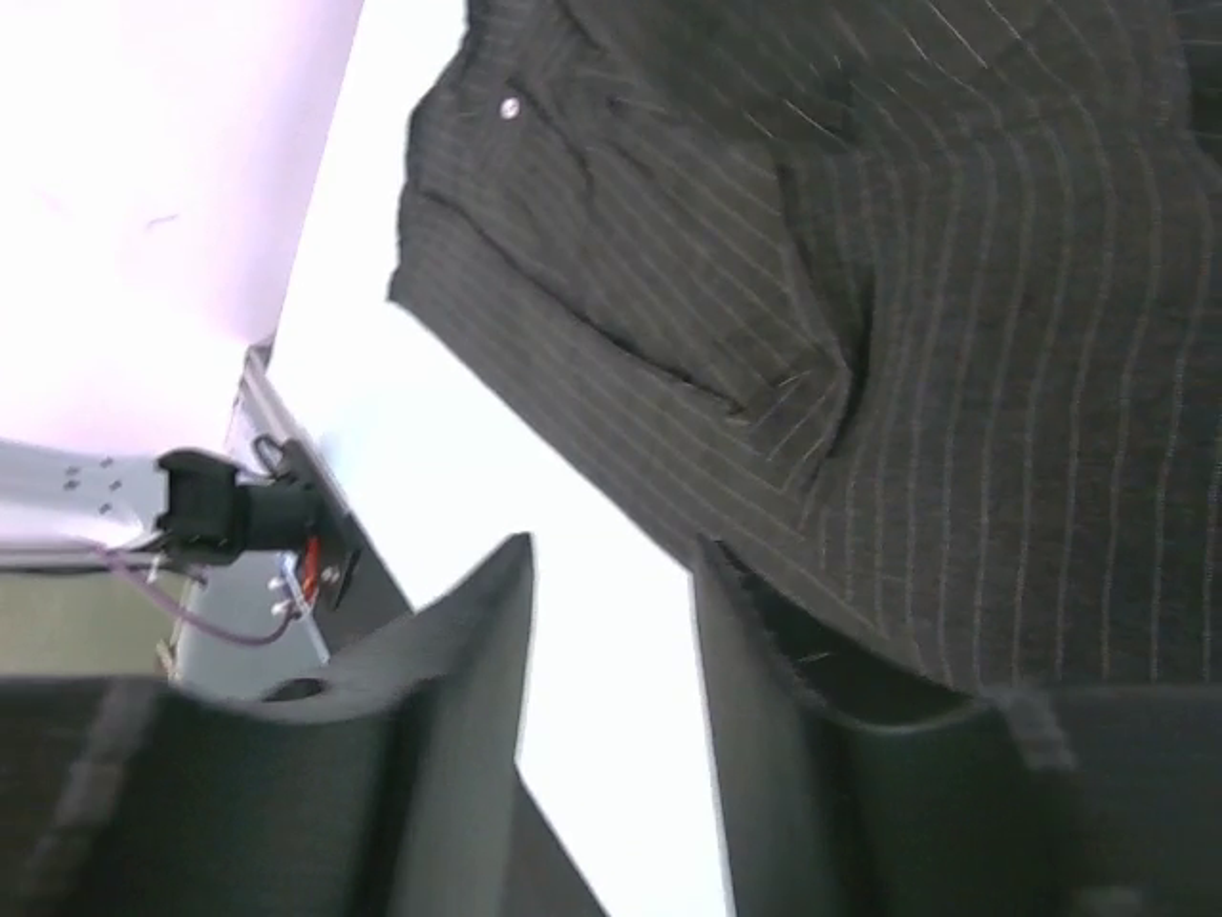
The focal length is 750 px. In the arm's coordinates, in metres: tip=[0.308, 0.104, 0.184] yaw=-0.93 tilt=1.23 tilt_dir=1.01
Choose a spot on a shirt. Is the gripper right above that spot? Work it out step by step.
Shirt: pixel (917, 325)
Going straight down, the gripper lands at: (940, 562)
Gap right in the image: about 0.000 m
Gap up in the image: about 0.086 m
Image right, in the arm's axes = (cos(yaw), sin(yaw)) = (cos(-0.93), sin(-0.93)) = (0.598, -0.802)
Image up, in the arm's axes = (-sin(yaw), cos(yaw)) = (0.802, 0.598)
Move = gap right * image right + gap up * image up = 0.000 * (0.598, -0.802) + 0.086 * (0.802, 0.598) = (0.069, 0.051) m
Goal = tip + move = (0.308, 0.104) + (0.069, 0.051) = (0.377, 0.155) m
Length of the move = sqrt(0.069^2 + 0.051^2) = 0.086 m
Lined up (within 0.02 m)? 0.086 >= 0.02, so no
